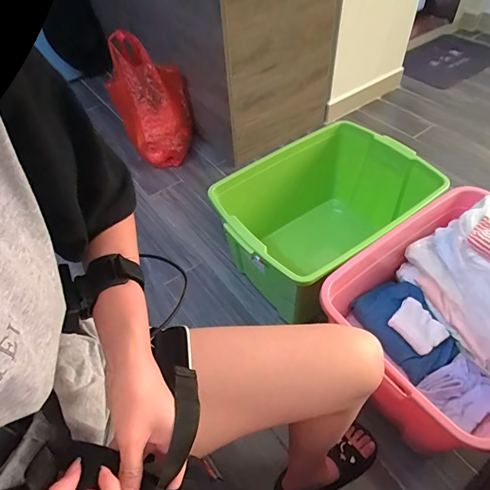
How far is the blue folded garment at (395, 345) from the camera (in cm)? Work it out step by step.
Edges: (375, 286), (433, 371)
True size ≈ 24.4 cm
Apparent size = √((433 - 375)² + (371 - 286)²) = 103 px
Focal length ≈ 380 px
Distance = focal length · true size / apparent size = 380 · 24.4 / 103 = 90.0 cm
